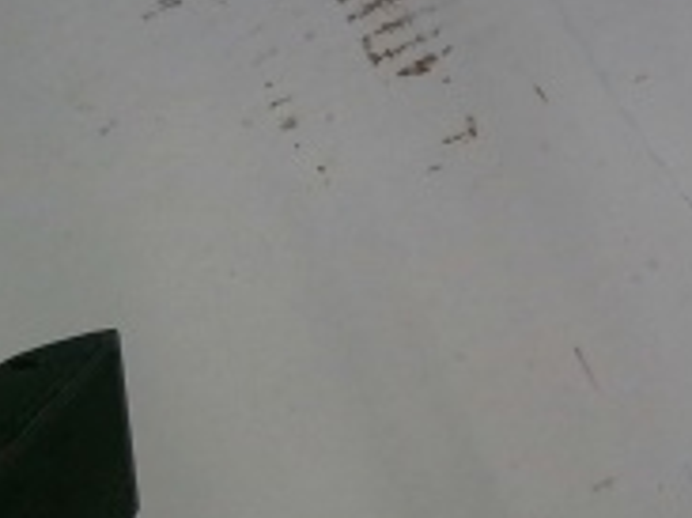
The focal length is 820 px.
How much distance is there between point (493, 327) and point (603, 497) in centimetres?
6.7

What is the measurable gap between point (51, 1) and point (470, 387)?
8.95 inches

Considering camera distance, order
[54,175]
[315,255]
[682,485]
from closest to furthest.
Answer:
[682,485] → [315,255] → [54,175]

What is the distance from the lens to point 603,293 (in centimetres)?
28.1

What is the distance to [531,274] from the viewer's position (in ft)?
0.937

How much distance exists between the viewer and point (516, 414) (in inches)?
10.54

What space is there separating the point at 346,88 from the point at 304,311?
9.0 cm

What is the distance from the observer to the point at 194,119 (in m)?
0.320

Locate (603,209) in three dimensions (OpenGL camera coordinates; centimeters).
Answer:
(9.4, 1.8, -29.2)

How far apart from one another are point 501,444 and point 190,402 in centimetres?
10.5

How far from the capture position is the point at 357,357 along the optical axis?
0.918 ft

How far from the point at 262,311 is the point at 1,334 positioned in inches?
3.56

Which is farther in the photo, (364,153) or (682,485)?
(364,153)

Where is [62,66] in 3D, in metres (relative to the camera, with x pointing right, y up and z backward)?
(-0.108, 0.074, -0.335)

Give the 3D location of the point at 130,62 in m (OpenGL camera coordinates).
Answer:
(-0.082, 0.075, -0.332)

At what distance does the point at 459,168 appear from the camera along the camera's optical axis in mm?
304

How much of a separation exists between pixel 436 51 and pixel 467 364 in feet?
0.413

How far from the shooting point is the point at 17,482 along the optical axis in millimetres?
71

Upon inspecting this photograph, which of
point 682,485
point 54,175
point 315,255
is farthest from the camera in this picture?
point 54,175

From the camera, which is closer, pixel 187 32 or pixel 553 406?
pixel 553 406

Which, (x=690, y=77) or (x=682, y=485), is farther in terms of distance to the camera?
(x=690, y=77)

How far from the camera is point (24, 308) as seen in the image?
0.298 meters

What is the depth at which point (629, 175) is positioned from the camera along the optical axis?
0.296 metres
